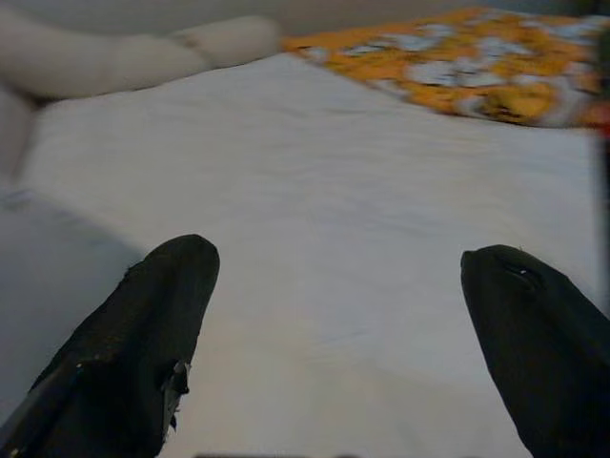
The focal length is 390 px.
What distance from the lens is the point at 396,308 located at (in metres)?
0.394

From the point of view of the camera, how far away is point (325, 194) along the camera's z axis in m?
0.565

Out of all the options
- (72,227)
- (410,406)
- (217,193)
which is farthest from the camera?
(217,193)

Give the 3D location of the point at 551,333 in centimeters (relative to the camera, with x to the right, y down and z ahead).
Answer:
(4.2, 1.8, 6.8)

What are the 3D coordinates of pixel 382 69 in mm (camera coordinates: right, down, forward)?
(184, -397, 957)

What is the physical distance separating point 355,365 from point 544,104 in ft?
1.981

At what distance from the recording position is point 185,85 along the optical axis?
0.990 meters

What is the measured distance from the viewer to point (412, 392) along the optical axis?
0.327 metres

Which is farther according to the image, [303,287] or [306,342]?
[303,287]

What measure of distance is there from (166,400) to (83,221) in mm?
356

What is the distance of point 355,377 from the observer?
34.0 centimetres

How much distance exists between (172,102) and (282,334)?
0.715 metres

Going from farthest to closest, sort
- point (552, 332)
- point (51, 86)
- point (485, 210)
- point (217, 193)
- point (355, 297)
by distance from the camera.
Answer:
point (51, 86) > point (217, 193) > point (485, 210) > point (355, 297) > point (552, 332)

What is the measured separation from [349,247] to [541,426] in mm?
401

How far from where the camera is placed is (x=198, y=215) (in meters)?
0.544

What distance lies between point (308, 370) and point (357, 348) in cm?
5.0

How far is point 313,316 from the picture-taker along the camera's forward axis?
0.392m

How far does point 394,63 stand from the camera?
0.993 m

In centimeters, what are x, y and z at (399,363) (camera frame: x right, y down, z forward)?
(8.2, 11.6, 34.8)

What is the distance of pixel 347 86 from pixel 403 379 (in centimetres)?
73.7

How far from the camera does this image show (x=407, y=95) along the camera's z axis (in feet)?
2.698

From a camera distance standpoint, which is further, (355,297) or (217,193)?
(217,193)

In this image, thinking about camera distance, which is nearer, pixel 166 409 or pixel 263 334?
pixel 166 409
